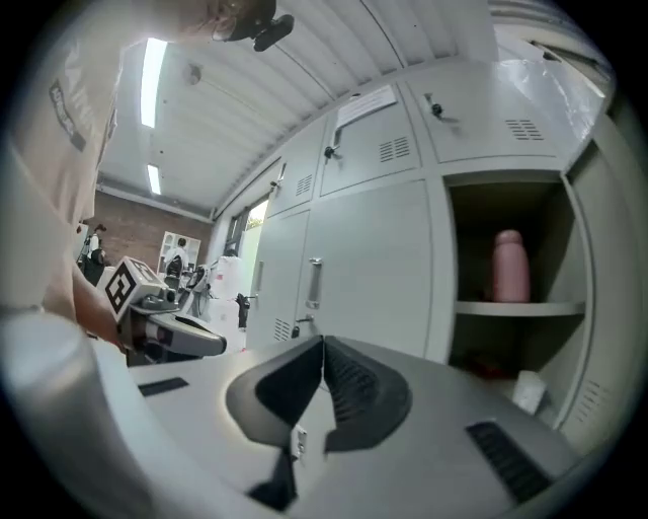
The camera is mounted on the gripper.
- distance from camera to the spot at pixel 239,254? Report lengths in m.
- 2.812 meters
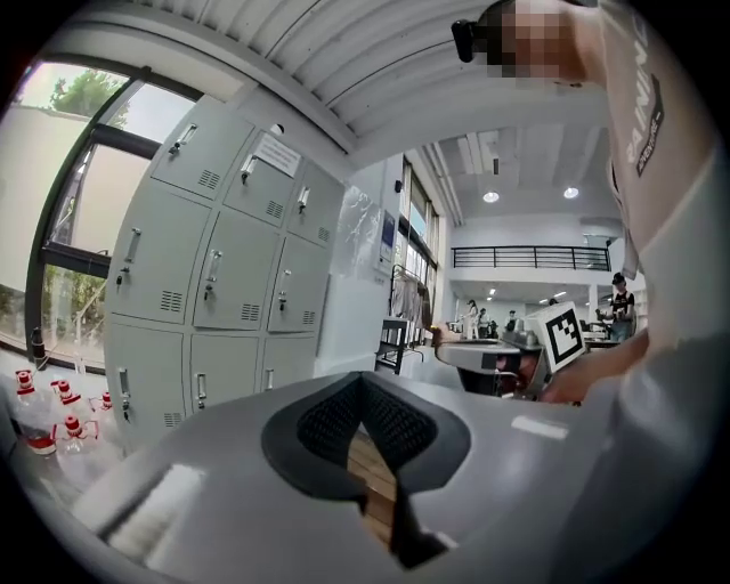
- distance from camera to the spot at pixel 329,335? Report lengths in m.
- 0.928 meters
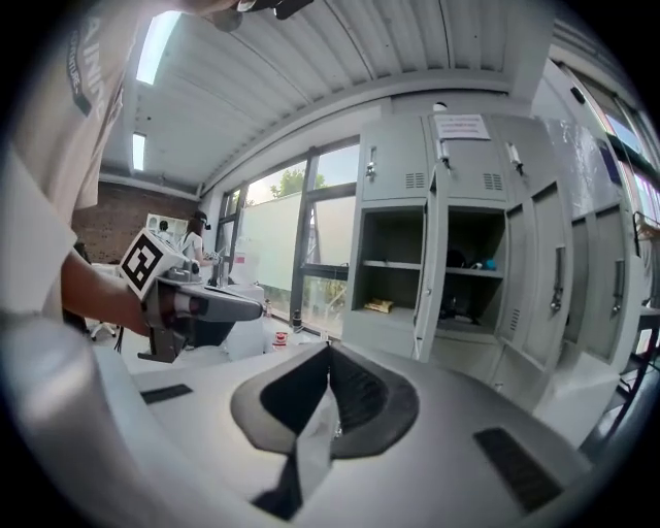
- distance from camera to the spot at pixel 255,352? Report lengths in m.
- 1.361 meters
